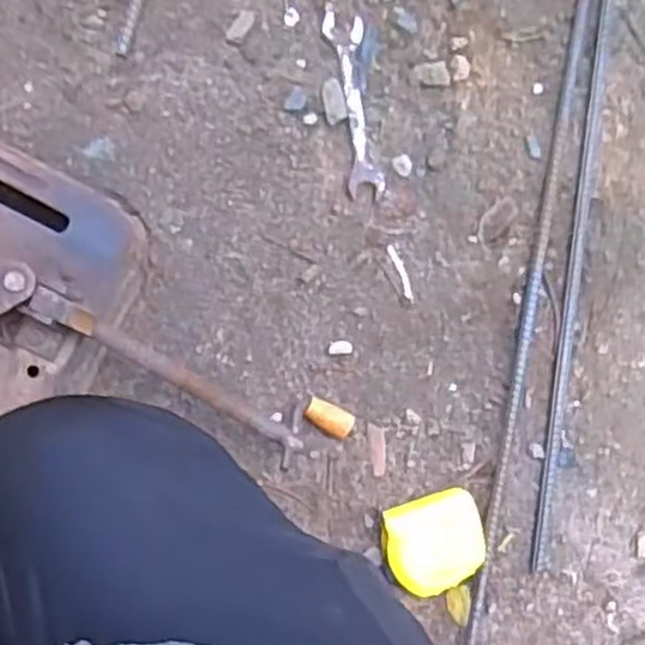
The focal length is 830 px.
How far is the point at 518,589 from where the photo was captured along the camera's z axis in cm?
73.8

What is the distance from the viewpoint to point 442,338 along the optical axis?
2.476ft

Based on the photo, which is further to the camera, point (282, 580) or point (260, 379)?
point (260, 379)

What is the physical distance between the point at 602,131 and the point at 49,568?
2.025ft

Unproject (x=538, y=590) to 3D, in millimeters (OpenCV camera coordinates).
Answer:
(200, 247, 740)

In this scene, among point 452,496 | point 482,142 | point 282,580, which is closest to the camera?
point 282,580

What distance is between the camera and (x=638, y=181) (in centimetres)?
79.3

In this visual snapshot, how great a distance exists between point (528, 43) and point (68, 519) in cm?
59.7

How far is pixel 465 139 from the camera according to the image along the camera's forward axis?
77.9cm

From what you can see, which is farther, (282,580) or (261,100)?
(261,100)

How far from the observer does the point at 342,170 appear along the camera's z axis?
76.3 centimetres

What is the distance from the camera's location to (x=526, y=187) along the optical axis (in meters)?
0.776

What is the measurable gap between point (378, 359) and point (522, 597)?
25.7 cm

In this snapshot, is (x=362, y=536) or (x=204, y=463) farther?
(x=362, y=536)

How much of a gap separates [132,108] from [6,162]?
13.2 centimetres

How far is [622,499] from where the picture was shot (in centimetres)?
75.7

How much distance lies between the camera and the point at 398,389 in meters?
0.746

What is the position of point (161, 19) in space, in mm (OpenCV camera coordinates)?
(-139, -255, 768)

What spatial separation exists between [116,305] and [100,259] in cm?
4.4

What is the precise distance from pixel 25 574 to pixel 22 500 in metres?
0.040

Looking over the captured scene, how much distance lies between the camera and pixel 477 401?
753 mm

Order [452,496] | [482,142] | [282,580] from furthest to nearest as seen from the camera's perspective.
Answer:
1. [482,142]
2. [452,496]
3. [282,580]

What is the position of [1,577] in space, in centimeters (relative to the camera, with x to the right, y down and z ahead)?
(-17.3, 13.7, 43.2)
